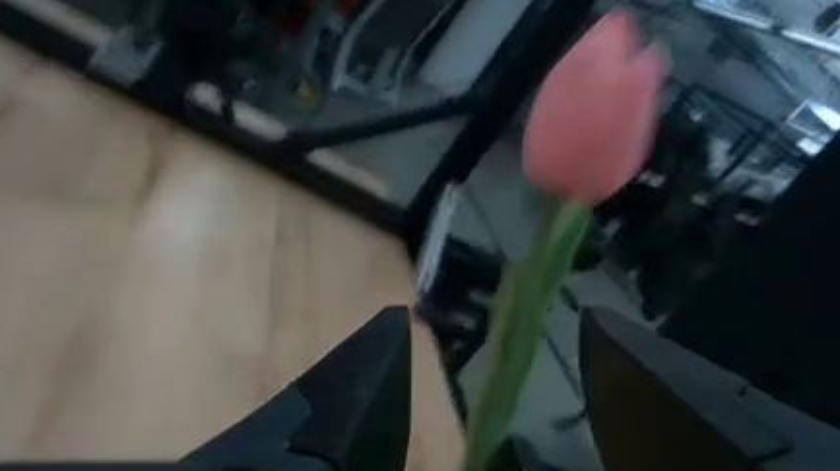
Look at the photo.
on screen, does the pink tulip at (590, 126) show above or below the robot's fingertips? Above.
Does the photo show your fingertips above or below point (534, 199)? Below.
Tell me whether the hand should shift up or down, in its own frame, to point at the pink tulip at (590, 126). Up.
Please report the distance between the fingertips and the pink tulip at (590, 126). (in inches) 3.0 inches.
